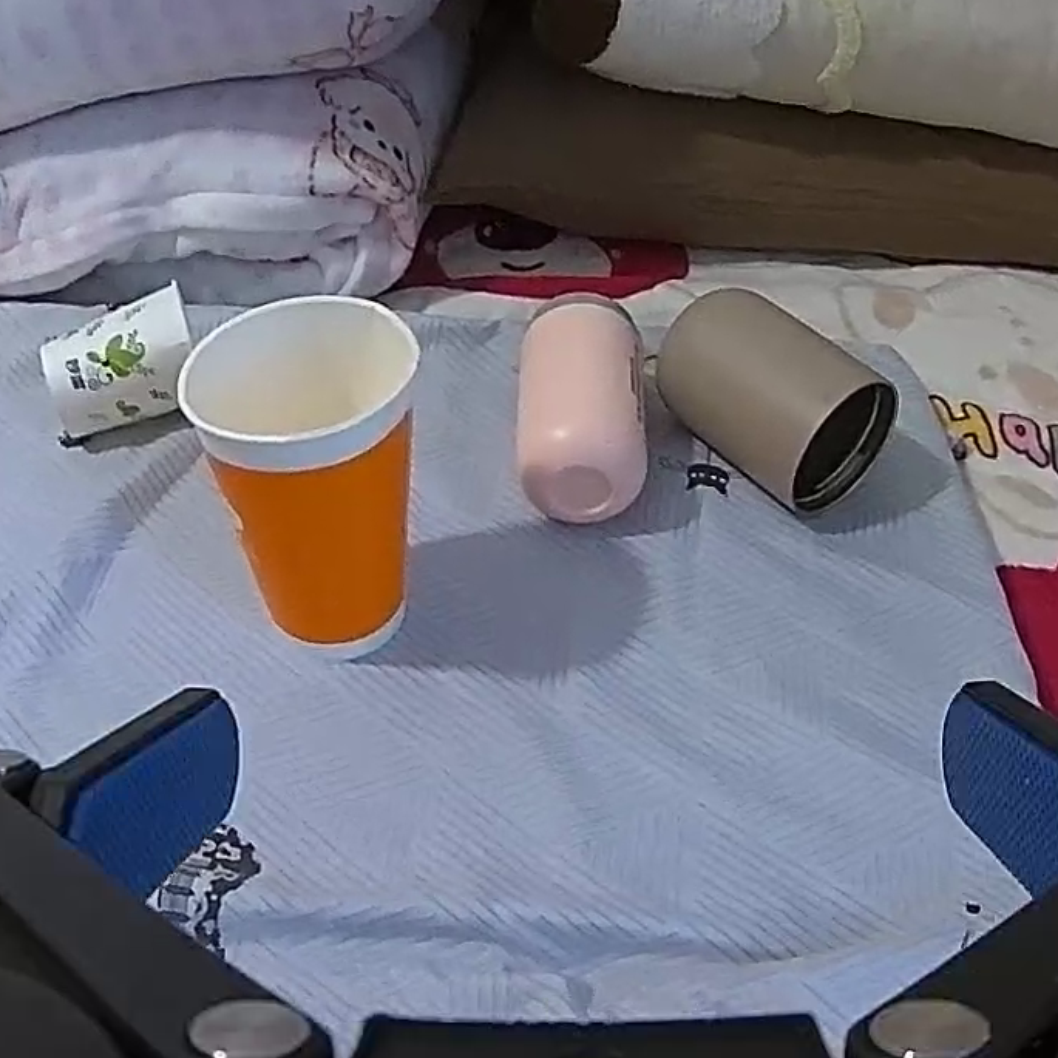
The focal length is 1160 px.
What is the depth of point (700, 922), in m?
0.393
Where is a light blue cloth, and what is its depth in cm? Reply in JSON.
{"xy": [600, 728], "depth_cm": 45.8}
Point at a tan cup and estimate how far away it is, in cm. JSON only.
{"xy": [777, 396], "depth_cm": 52.8}
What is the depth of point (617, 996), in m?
0.370
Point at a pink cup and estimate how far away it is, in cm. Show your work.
Pixel: (579, 411)
Opposite edges: (516, 412), (646, 412)
Size in the image = 646 - 516 = 130 px
True size ≈ 6.0 cm
Distance from the camera = focal length × true size / size in the image = 1160 × 6.0 / 130 = 53.5 cm
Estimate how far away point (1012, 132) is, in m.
0.707
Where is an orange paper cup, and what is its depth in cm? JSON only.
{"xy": [322, 473], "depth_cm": 39.9}
